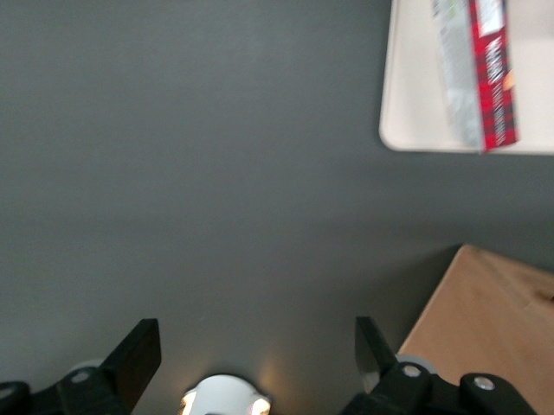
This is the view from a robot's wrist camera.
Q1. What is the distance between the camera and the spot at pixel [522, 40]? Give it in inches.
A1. Roughly 17.1 in

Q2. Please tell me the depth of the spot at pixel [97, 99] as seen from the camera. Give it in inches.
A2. Roughly 21.3 in

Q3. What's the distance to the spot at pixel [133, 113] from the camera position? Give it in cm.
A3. Roughly 54.1 cm

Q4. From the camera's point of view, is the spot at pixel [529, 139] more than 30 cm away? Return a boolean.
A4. True

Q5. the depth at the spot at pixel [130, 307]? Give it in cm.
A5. Roughly 69.6 cm

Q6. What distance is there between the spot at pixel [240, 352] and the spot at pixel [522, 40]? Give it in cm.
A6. Roughly 70.7 cm

